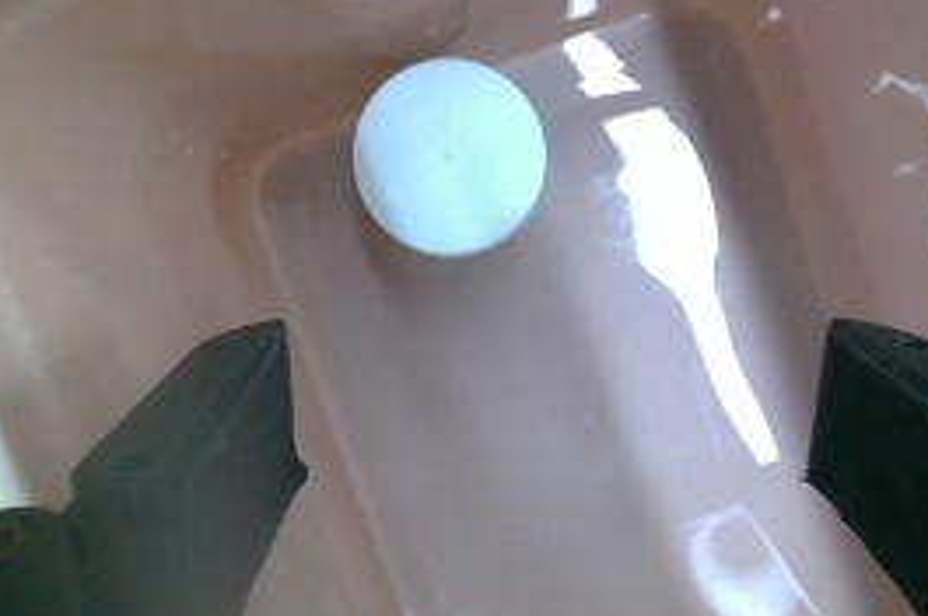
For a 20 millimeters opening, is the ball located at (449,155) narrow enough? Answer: No.
